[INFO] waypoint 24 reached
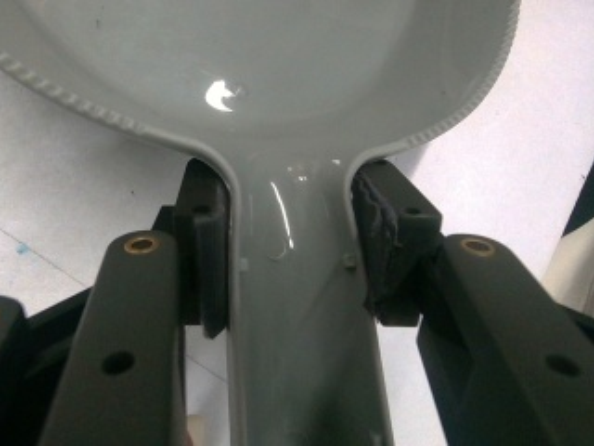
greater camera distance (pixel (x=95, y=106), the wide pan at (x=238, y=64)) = The wide pan at (x=238, y=64)
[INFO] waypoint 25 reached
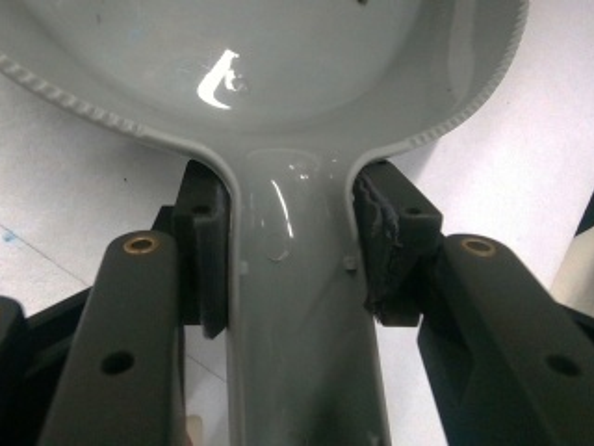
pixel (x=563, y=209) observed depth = 16.9 cm
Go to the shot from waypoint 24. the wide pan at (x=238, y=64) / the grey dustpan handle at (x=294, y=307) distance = 7.8 cm
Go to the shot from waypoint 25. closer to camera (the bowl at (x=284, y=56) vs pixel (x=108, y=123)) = Pixel (x=108, y=123)
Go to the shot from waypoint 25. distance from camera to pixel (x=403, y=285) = 8.5 cm
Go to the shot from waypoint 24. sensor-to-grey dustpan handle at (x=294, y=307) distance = 8.7 cm
